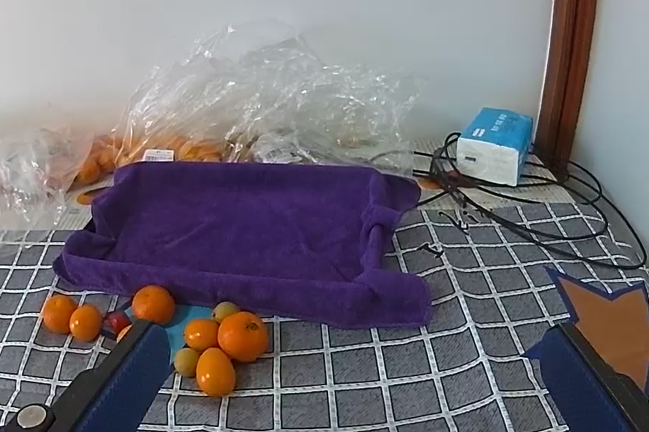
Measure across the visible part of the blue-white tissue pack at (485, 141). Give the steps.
Actual size ≈ 9.8 cm
Edges: (459, 134), (528, 155)
Size in the image = sqrt((528 - 459)^2 + (155 - 134)^2) = 72 px
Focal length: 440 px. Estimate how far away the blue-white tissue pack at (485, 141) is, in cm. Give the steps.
Depth = focal length * actual size / size in the image = 440 * 9.8 / 72 = 59.9 cm
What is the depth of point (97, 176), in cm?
57.8
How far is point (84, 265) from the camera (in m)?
0.378
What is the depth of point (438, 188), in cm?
57.5
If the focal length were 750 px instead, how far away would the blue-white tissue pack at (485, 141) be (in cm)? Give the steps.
Depth = focal length * actual size / size in the image = 750 * 9.8 / 72 = 102.1 cm
